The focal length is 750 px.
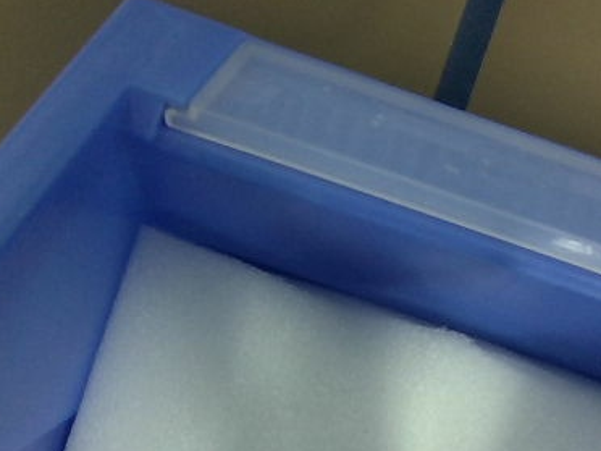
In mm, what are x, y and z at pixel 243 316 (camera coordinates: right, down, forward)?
(-15, 23, 192)

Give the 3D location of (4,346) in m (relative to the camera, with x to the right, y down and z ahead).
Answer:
(-0.053, 0.022, 0.137)

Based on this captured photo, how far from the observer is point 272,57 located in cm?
17.3

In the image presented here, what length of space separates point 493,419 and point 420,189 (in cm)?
7.2

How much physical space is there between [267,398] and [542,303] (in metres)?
0.073

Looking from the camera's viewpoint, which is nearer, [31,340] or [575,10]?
[31,340]

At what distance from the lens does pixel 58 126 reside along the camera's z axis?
0.144m

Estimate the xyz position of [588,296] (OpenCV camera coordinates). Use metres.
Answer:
(0.061, 0.015, 0.156)

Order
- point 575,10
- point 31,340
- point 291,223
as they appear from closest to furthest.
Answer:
point 31,340
point 291,223
point 575,10

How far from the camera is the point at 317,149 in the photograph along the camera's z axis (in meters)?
0.156

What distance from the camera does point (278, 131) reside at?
157 millimetres

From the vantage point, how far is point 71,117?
0.146 m

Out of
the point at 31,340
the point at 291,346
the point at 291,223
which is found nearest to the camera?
the point at 31,340

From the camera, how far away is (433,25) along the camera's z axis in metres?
0.220

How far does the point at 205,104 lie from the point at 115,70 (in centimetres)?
1.9

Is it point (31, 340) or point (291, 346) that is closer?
point (31, 340)

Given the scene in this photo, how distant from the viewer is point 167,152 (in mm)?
159

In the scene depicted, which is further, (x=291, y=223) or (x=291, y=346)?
(x=291, y=346)

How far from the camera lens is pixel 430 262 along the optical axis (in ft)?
0.543

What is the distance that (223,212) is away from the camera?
17.5 cm

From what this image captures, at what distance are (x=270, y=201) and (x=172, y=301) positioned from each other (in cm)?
4.6

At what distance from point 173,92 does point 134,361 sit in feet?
0.239

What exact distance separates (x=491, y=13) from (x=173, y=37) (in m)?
0.099
